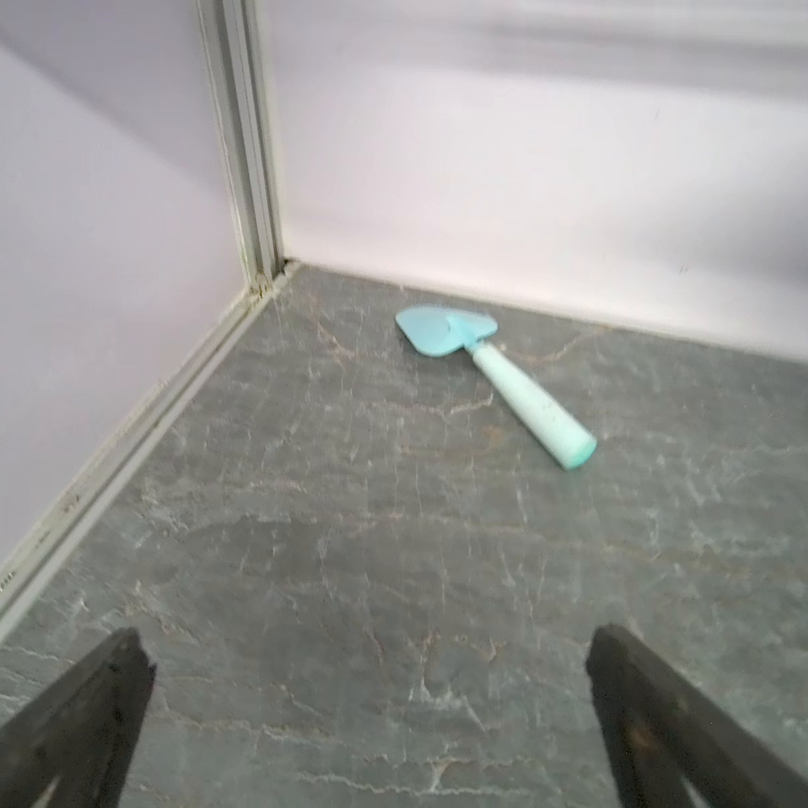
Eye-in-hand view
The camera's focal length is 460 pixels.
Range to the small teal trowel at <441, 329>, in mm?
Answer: Close to 360 millimeters.
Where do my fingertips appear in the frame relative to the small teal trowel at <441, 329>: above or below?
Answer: In the frame, the fingertips are below the small teal trowel at <441, 329>.
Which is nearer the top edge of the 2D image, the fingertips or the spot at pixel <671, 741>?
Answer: The fingertips are nearer the top of the 2D image than the spot at pixel <671, 741>.
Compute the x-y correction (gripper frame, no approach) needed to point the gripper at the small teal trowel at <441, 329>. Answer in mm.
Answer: It's 65 millimeters to the right and 29 millimeters down in the gripper's frame.
